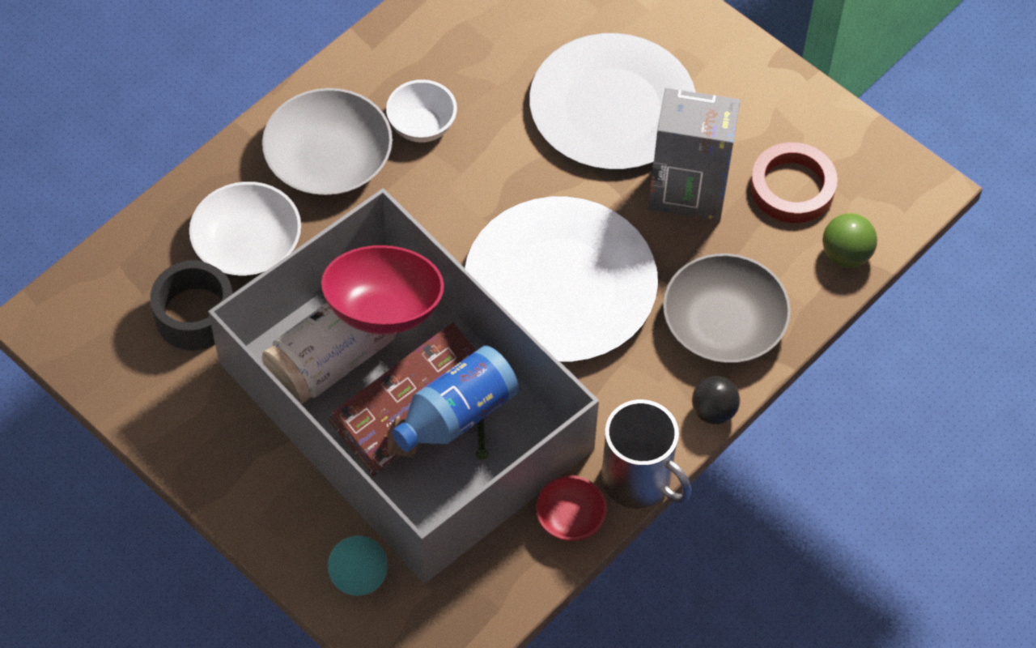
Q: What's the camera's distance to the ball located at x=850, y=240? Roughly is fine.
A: about 2.7 m
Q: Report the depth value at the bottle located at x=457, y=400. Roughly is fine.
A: about 2.5 m
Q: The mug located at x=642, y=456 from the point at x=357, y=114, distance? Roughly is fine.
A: about 0.6 m
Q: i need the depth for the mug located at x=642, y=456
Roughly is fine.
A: about 2.6 m
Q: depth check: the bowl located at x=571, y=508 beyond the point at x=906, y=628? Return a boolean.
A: false
